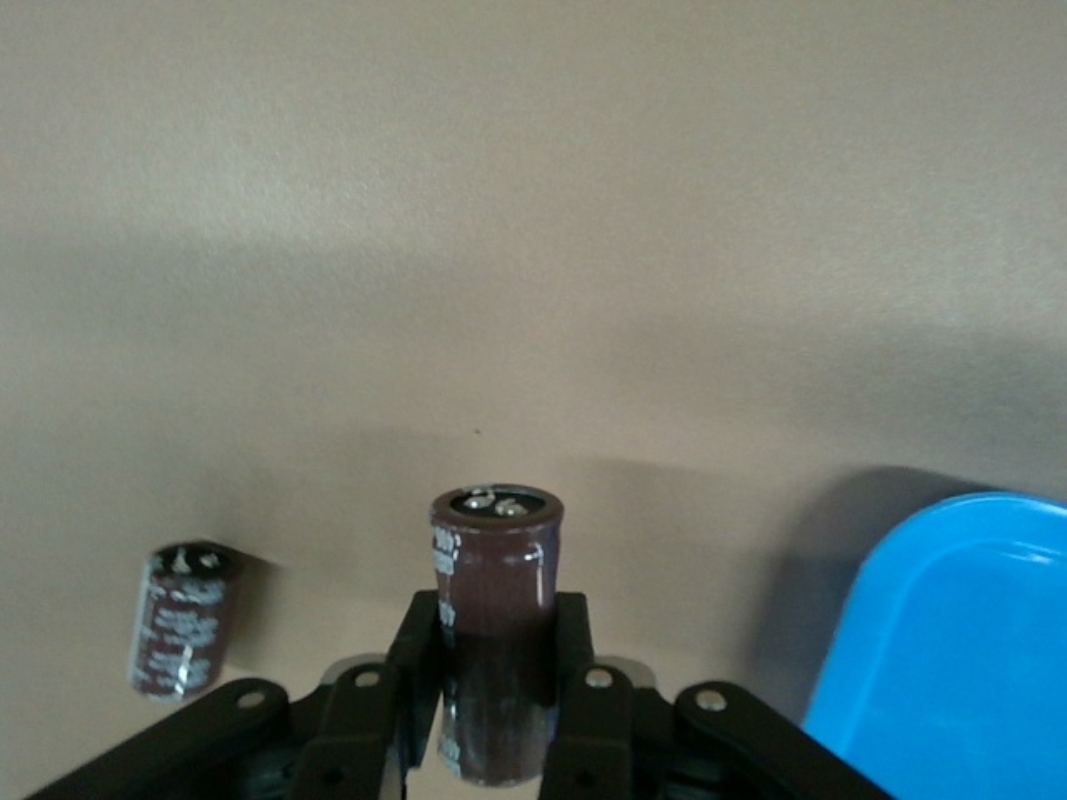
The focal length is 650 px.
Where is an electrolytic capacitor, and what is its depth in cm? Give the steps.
Pixel: (495, 634)
Opposite edges: (442, 635), (554, 635)
Size in pixels = 554 - 442 = 112 px
Actual size ≈ 2.4 cm
Depth = focal length × actual size / size in pixels = 650 × 2.4 / 112 = 13.9 cm
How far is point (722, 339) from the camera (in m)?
0.20
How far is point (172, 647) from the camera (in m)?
0.21
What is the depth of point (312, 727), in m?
0.11
